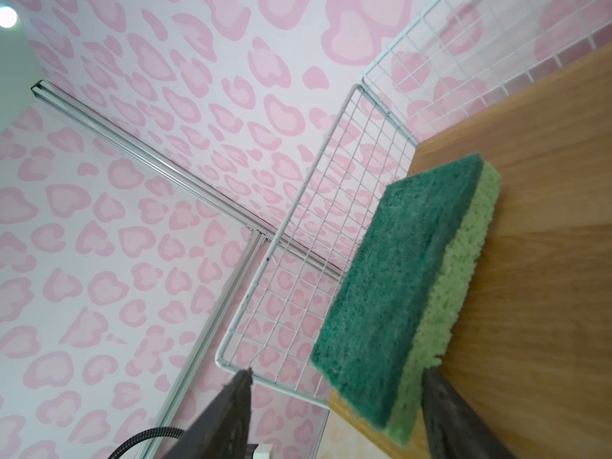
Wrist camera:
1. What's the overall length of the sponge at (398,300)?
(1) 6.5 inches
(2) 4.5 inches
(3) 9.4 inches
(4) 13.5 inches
2
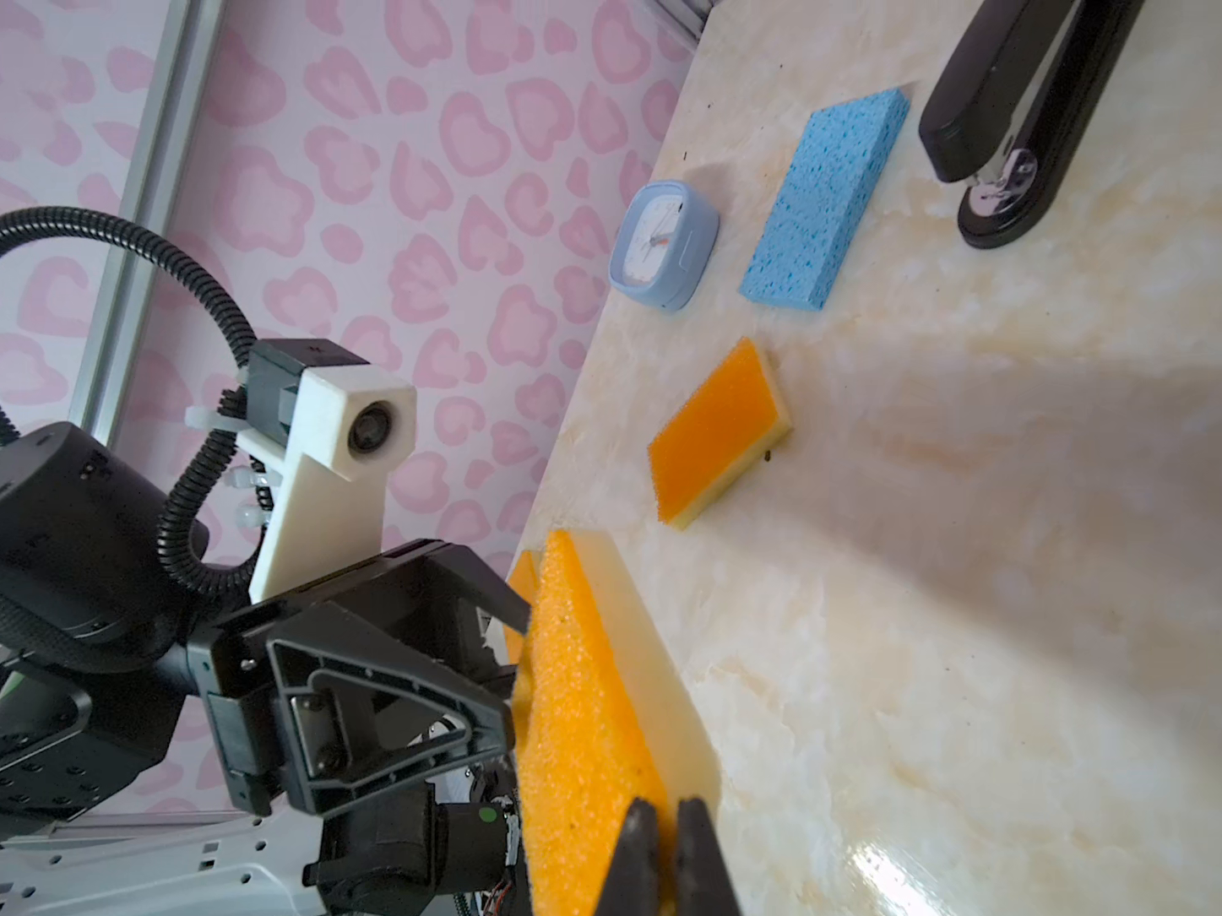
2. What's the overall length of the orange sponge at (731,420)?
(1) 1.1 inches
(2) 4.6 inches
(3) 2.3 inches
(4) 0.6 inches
2
